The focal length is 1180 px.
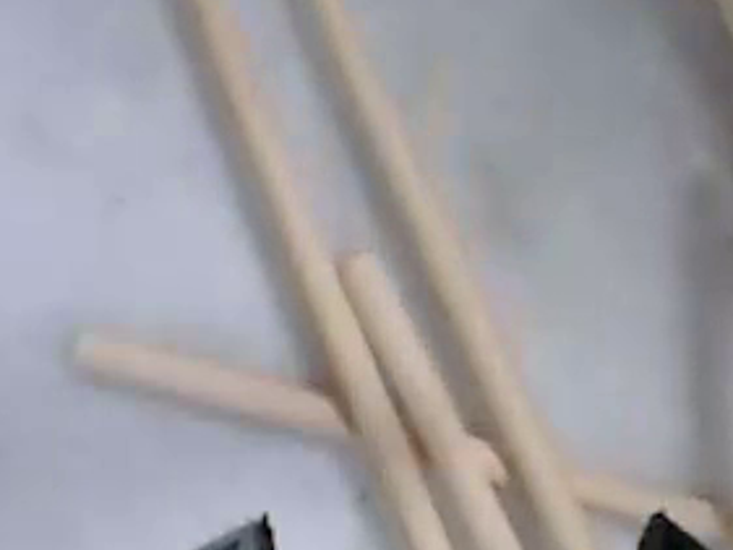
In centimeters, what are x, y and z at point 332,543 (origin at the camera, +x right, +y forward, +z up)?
(-0.5, 16.5, -3.8)

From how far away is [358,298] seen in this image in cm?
15.5

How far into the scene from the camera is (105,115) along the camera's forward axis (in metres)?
0.15

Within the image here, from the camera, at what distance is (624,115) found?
0.485 feet

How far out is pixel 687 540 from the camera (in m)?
0.12

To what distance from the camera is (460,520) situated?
16.3 cm

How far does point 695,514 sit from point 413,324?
0.155 ft

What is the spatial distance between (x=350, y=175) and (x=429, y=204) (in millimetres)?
11

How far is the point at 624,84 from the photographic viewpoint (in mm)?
147

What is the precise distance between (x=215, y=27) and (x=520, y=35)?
37mm

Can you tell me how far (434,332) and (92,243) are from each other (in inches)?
1.84

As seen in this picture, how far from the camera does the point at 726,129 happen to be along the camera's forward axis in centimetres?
14.8

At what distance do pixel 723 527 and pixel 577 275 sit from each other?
0.138ft

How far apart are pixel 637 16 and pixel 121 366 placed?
0.261 ft

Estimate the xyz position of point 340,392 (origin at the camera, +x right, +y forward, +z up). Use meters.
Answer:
(-0.004, 0.159, -0.016)

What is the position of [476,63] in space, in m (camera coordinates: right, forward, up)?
(0.013, 0.147, 0.026)

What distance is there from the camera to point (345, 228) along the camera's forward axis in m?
0.15

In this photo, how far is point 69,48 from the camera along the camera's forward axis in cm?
15.2
